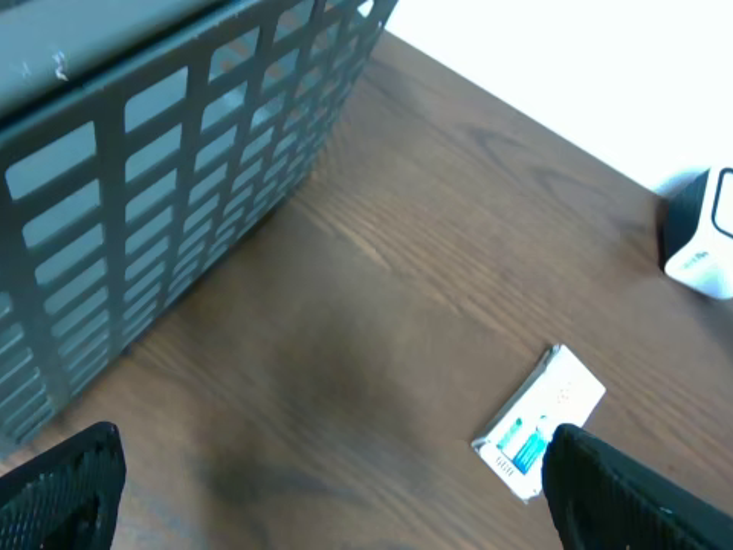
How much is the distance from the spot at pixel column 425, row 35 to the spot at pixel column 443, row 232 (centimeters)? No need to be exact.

30 cm

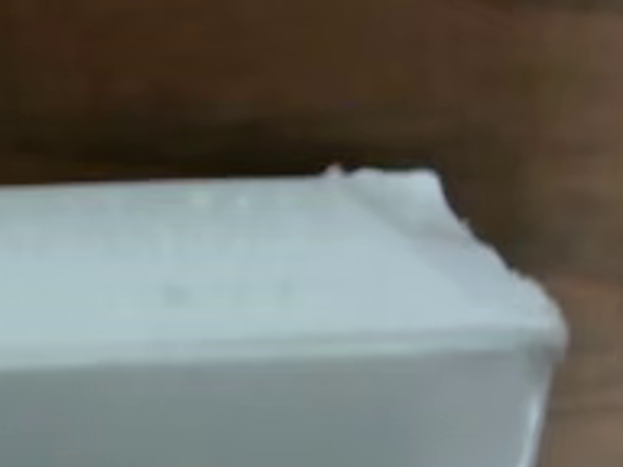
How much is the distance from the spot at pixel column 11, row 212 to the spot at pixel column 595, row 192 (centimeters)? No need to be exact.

4 cm

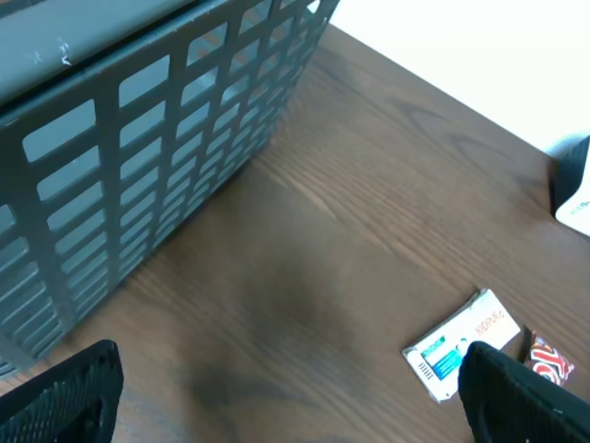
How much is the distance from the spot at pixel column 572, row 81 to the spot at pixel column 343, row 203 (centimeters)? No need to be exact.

38 cm

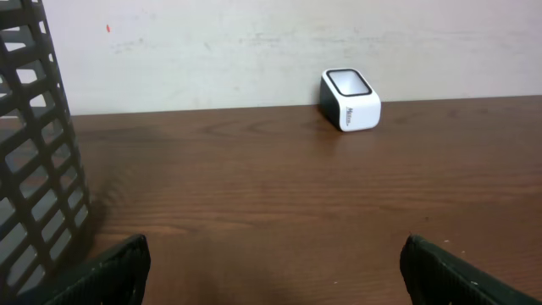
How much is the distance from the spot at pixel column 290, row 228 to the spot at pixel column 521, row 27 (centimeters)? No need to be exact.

70 cm

